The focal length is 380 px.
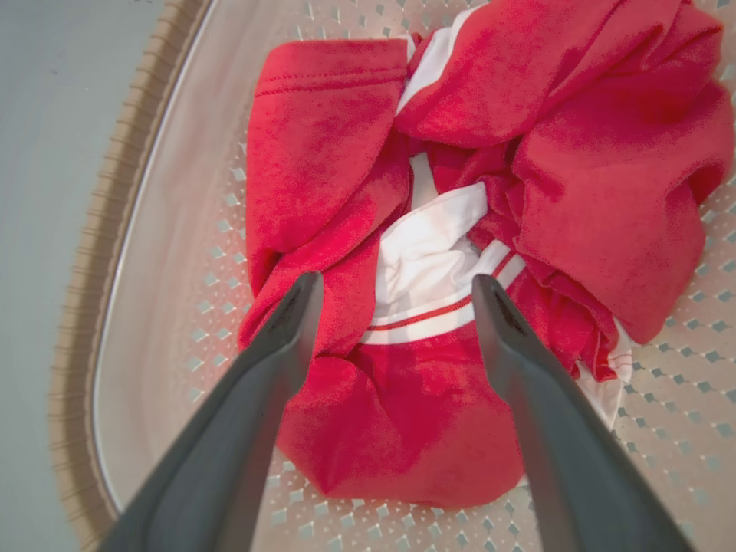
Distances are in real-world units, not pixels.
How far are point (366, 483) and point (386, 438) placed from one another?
0.02 metres

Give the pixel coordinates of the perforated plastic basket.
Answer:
(155, 198)

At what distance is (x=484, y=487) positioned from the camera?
7.00 inches

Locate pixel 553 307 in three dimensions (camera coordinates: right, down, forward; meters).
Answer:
(0.092, 0.016, 0.182)

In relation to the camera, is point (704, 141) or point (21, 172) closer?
point (704, 141)

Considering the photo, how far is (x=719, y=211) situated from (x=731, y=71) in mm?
66

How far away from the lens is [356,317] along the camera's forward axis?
0.613 ft

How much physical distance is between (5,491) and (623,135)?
0.43 meters

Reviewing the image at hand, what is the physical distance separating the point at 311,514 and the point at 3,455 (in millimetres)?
235

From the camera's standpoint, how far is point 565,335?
18.1 cm

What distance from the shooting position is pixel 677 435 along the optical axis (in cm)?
16.8

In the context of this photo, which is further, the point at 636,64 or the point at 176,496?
the point at 636,64

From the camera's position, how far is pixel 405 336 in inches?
7.66

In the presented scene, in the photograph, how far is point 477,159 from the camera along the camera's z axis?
182mm

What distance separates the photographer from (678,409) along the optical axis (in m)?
0.17

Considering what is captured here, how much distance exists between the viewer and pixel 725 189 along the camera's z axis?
167 millimetres

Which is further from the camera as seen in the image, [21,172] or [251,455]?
[21,172]

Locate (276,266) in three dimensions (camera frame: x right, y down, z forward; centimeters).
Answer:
(-4.3, -0.5, 17.9)
